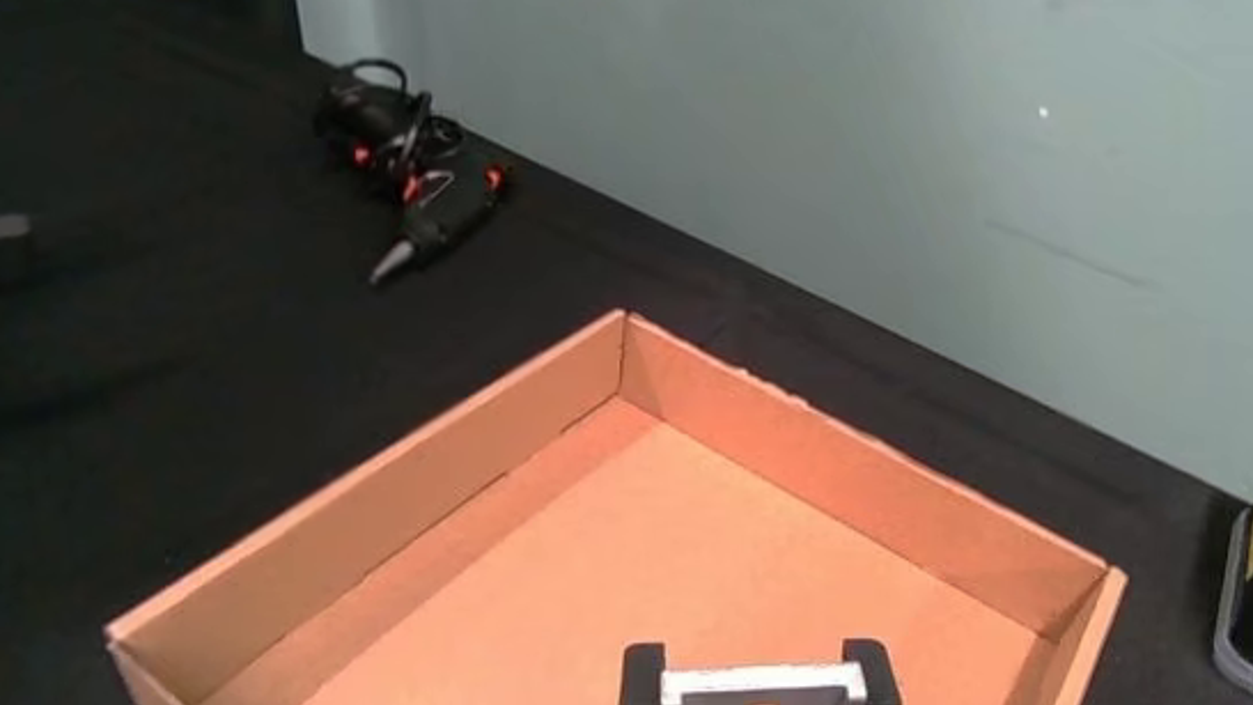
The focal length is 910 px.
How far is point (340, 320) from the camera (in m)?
0.39
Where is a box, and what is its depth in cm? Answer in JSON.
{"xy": [359, 671], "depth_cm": 25.7}
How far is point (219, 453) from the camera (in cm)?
31.9
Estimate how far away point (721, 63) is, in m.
0.75
